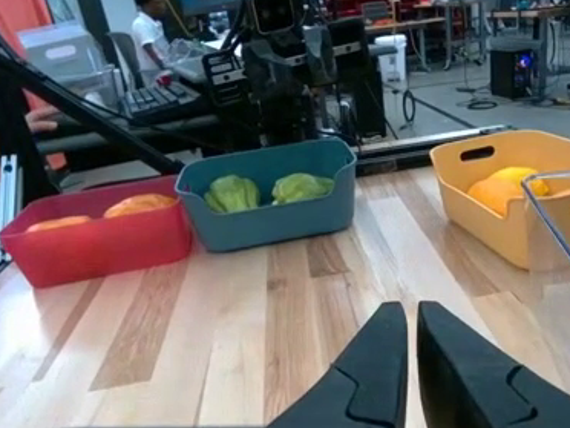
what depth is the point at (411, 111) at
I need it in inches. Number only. 181.3
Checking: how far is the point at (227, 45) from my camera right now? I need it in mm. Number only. 582
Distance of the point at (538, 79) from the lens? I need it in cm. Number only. 463.0
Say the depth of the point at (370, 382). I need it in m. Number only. 0.067
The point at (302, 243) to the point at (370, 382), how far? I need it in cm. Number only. 50.7
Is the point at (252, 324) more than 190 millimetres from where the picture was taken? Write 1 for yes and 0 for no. 1
